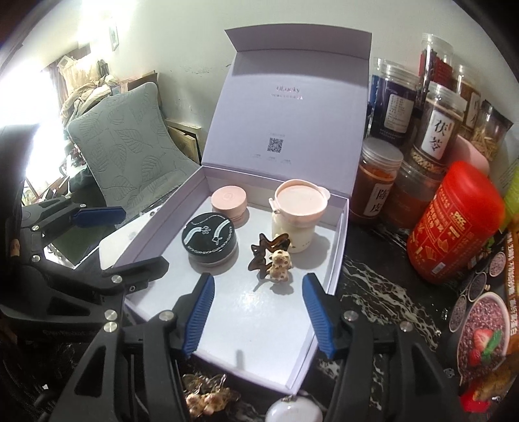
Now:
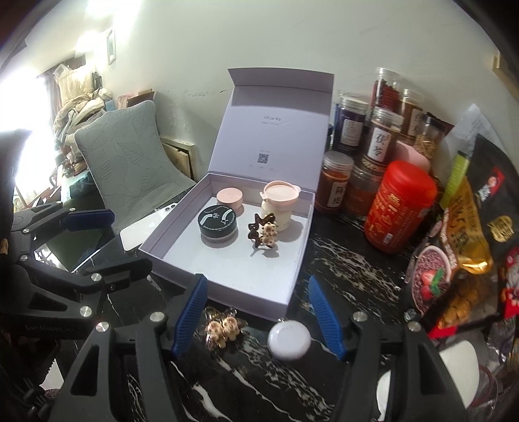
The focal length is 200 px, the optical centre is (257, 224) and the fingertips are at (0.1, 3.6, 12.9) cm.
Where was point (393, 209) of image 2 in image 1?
[455, 234]
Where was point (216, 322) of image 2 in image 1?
[197, 397]
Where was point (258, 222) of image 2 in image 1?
[265, 246]
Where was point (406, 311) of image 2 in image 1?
[444, 368]
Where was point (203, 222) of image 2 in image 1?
[188, 240]
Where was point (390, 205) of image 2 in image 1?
[451, 227]
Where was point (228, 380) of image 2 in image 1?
out of view
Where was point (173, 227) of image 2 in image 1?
[154, 241]
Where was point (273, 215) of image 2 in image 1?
[287, 236]
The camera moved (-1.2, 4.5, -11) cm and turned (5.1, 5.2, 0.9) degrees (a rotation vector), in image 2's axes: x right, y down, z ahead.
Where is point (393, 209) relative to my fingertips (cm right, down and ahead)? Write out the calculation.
In image 1: (455, 234)
Lens distortion: too large to triangulate
Depth by eye ≈ 26.8 cm
Right of the camera ≈ 22.0 cm
Down from the camera ≈ -2.4 cm
From the fingertips = (right, down, depth) - fingertips = (22.0, -2.4, 26.8) - (0.1, 3.6, 12.9) = (21.9, -6.0, 13.9) cm
Would the fingertips close on that exact spot? no
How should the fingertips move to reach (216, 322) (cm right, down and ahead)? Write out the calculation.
In image 1: (197, 397)
Lens distortion: too large to triangulate
Depth by eye ≈ 20.8 cm
Right of the camera ≈ -4.8 cm
Down from the camera ≈ 11.3 cm
From the fingertips = (right, down, depth) - fingertips = (-4.8, 11.3, 20.8) - (0.1, 3.6, 12.9) = (-4.9, 7.7, 7.9) cm
Would the fingertips close on that exact spot? no
